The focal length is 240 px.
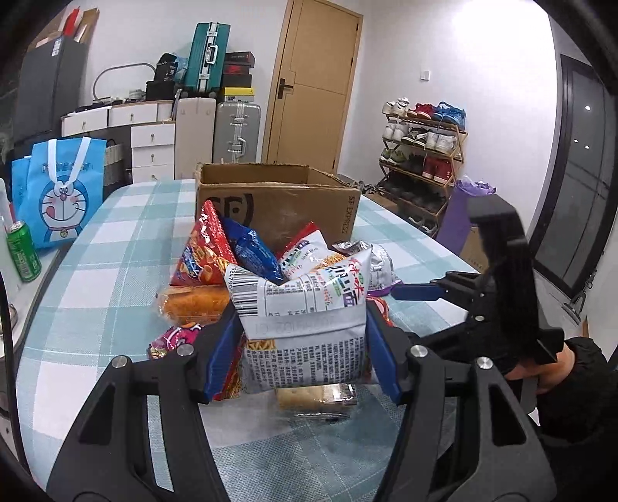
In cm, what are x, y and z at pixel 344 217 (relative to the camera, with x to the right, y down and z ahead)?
(5.5, -3.1, 30.2)

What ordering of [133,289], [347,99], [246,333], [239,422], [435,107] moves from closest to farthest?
[246,333]
[239,422]
[133,289]
[435,107]
[347,99]

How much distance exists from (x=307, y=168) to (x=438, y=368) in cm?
38.9

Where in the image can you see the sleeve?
[583, 390]

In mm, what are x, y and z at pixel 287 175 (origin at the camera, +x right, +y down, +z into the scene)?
(-26, -115, 403)

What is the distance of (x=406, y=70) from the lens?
1636 millimetres

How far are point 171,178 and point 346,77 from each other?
214.5 centimetres

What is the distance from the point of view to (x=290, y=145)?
2.40 metres

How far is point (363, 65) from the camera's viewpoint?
2111 mm

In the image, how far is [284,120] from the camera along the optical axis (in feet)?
7.32

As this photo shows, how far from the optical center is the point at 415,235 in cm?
48.7

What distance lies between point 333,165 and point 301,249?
2.73m

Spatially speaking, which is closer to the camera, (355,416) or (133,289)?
(355,416)

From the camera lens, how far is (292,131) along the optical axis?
2.33 metres

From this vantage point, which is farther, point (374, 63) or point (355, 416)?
point (374, 63)

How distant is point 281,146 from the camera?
2373 mm

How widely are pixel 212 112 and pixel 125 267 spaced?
1644 millimetres

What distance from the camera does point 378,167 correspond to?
7.334ft
